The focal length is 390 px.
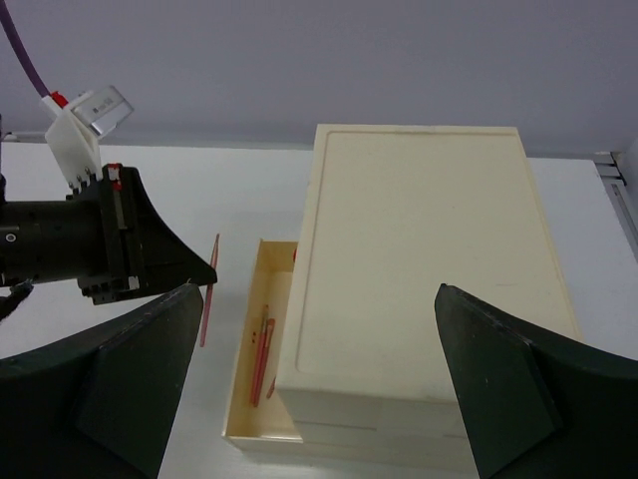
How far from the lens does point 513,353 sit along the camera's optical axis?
87 millimetres

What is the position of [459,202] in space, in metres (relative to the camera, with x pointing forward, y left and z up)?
(0.282, -0.103, 0.026)

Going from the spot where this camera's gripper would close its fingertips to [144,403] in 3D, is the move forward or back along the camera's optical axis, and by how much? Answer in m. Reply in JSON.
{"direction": "back", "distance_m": 0.047}

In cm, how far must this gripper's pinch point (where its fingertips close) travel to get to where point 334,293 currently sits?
9.8

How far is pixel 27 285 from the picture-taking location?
0.825ft

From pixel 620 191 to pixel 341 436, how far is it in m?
0.585

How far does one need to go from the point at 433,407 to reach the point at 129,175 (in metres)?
0.250

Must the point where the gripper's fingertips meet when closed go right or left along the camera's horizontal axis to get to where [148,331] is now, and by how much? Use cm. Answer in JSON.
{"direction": "left", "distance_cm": 4.5}

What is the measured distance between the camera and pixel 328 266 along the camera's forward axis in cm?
25.8

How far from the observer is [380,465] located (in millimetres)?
388

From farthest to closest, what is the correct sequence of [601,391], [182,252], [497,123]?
1. [497,123]
2. [182,252]
3. [601,391]

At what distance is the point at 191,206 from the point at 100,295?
0.346m

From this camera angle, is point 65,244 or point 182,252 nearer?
point 65,244

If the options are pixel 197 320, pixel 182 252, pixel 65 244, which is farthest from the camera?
pixel 182 252

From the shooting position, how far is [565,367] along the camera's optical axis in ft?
0.228

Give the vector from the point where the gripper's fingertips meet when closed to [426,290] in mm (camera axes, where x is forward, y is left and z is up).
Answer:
(94, -68, -12)

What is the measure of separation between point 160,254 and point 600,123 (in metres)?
0.664

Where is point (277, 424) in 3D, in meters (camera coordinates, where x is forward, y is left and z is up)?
(0.421, 0.041, -0.201)

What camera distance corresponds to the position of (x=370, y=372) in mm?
215

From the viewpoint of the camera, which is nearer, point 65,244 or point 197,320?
point 197,320

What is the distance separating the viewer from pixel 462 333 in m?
0.120

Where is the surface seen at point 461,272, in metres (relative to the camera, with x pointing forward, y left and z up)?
(0.248, -0.092, -0.022)

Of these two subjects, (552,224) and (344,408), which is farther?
(552,224)

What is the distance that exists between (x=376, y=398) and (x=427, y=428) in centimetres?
6.5

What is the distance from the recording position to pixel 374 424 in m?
0.258

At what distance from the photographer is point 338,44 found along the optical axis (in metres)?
0.553

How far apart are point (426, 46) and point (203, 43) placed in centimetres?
32.1
